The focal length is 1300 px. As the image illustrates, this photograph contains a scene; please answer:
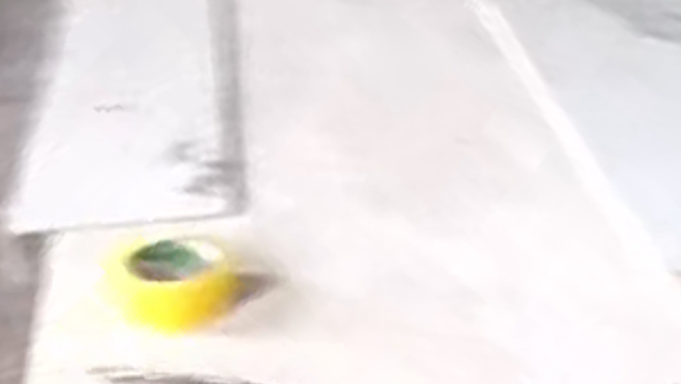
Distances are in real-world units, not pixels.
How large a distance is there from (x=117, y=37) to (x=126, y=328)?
584mm

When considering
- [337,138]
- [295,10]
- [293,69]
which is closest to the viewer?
[337,138]

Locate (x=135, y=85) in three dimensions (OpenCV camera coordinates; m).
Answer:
(-0.251, -0.132, 1.640)

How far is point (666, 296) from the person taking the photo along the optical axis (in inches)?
45.69

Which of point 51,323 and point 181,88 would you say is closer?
point 51,323

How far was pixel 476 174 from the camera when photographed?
54.63 inches

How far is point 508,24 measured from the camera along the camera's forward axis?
1834mm

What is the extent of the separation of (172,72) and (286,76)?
150 millimetres

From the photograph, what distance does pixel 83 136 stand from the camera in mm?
1637

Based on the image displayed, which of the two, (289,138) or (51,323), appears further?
(289,138)

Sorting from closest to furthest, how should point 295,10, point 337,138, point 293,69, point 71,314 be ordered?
1. point 71,314
2. point 337,138
3. point 293,69
4. point 295,10

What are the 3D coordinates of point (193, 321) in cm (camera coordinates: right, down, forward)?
(-12.5, 11.0, 115.0)

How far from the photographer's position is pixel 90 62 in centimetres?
162.6

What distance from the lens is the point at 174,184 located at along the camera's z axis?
4.635 feet

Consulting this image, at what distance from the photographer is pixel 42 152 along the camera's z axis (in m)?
1.620

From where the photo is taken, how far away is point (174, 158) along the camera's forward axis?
1419 millimetres

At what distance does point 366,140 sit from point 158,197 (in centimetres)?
25.2

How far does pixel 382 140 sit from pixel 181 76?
0.298 m

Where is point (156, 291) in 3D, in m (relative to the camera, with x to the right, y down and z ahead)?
(-0.160, 0.087, 1.176)

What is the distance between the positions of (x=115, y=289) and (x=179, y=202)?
237 mm

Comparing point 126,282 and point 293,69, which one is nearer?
point 126,282

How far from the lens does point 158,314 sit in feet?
3.773

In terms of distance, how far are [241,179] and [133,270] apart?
281mm
